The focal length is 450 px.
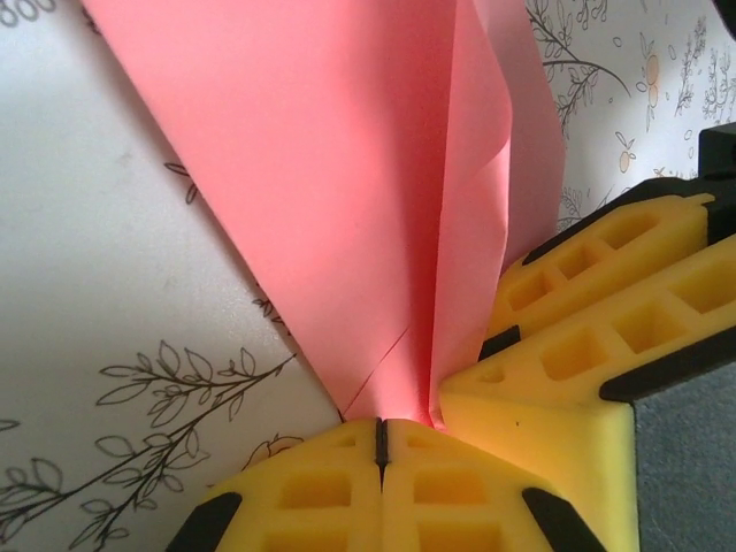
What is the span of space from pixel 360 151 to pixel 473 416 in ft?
0.177

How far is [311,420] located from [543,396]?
0.042 meters

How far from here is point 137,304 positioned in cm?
6.2

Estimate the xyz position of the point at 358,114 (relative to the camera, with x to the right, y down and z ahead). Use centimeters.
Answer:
(-0.2, -2.9, 8.0)

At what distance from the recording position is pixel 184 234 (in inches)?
2.58

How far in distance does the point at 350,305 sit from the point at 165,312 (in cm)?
3.3

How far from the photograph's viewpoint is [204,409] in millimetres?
71

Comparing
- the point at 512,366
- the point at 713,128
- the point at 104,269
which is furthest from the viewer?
the point at 713,128

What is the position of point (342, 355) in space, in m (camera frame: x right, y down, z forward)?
(-0.006, 0.015, 0.085)

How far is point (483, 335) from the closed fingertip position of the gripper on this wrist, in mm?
31

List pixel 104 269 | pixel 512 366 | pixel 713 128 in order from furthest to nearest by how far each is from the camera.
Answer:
1. pixel 713 128
2. pixel 512 366
3. pixel 104 269

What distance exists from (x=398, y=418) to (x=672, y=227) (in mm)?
66

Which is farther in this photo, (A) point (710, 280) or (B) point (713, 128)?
(B) point (713, 128)

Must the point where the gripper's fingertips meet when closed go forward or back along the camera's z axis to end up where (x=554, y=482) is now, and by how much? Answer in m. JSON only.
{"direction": "back", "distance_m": 0.020}

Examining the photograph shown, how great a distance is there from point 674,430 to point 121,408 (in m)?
0.077

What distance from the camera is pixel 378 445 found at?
0.251ft

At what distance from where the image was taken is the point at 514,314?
9.7cm

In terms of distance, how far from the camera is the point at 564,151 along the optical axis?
0.130 m

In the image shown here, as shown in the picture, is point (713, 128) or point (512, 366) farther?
point (713, 128)

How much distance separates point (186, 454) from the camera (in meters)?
0.069

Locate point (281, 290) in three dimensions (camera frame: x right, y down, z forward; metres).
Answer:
(-0.015, 0.002, 0.076)

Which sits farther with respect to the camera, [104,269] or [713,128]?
[713,128]

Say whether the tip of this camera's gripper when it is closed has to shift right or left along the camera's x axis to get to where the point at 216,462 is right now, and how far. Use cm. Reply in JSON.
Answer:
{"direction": "left", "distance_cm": 2.7}

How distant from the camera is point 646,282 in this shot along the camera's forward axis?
3.05 inches

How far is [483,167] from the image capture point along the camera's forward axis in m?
0.093

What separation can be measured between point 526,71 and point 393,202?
0.186 feet

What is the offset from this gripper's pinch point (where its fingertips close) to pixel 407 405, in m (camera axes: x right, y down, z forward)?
(0.006, -0.007, 0.003)
